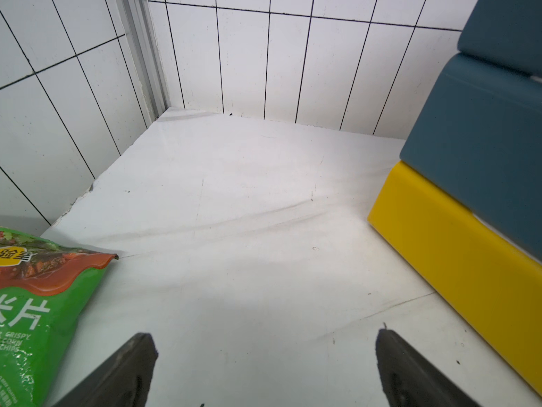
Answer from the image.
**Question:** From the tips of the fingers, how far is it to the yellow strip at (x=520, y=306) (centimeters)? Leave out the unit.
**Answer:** 18

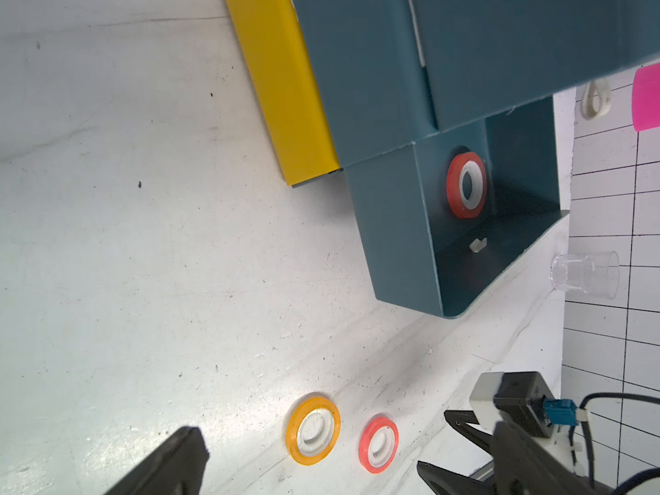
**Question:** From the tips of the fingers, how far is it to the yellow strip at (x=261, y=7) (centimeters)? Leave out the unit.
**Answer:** 22

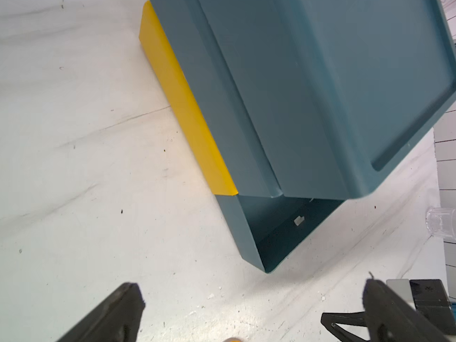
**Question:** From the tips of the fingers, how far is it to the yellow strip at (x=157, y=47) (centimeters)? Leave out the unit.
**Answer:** 24

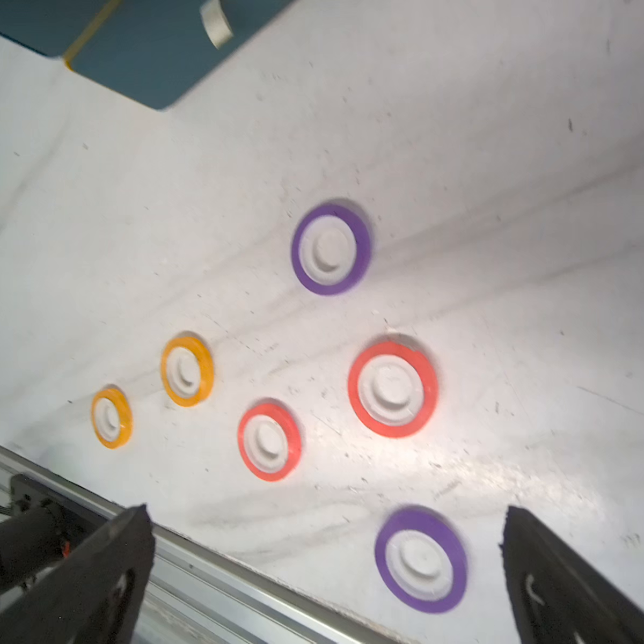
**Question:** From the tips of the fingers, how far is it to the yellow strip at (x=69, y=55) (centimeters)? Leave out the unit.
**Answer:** 31

